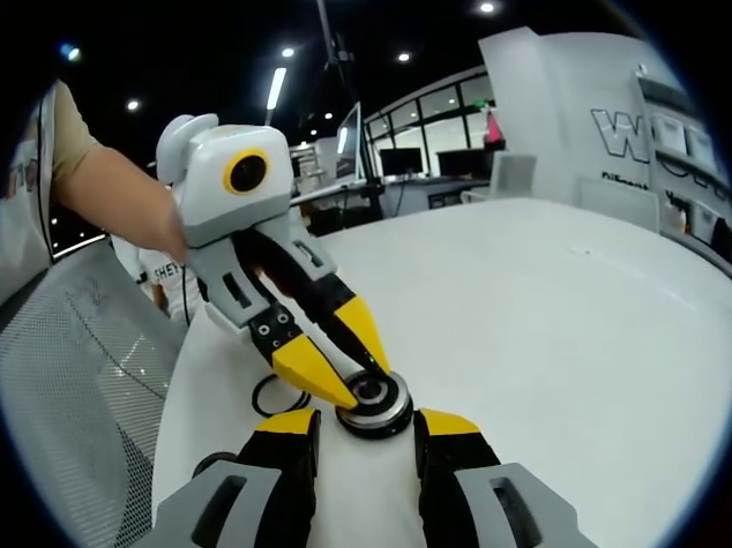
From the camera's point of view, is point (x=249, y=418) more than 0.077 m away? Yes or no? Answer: Yes.
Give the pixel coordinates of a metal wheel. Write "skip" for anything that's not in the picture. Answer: (x=374, y=400)
